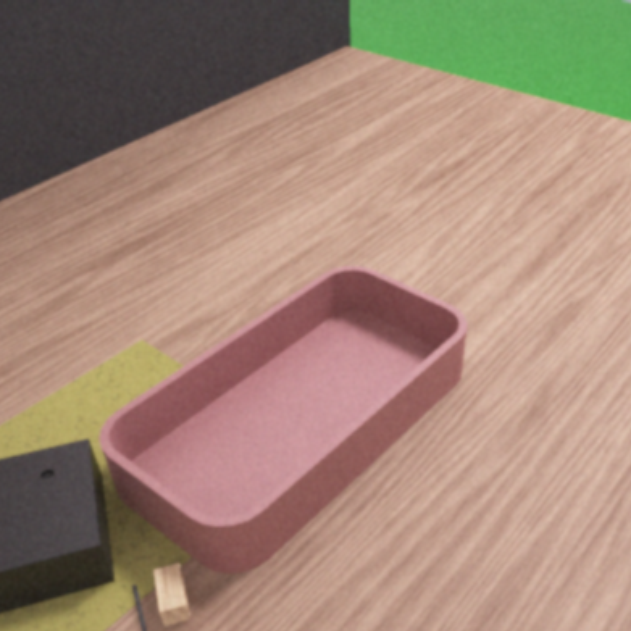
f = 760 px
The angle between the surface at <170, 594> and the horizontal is 0 degrees.
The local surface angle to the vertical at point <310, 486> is 0 degrees.
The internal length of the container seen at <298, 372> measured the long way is 36 cm.
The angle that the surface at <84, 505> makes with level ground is 0 degrees.
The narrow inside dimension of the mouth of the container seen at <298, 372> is 17 cm.
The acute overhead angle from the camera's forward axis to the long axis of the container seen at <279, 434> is 44 degrees.
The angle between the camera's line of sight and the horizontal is 37 degrees.
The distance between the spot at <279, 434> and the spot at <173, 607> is 22 cm.
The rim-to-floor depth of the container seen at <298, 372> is 6 cm.
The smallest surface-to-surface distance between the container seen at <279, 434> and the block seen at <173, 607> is 2 cm.
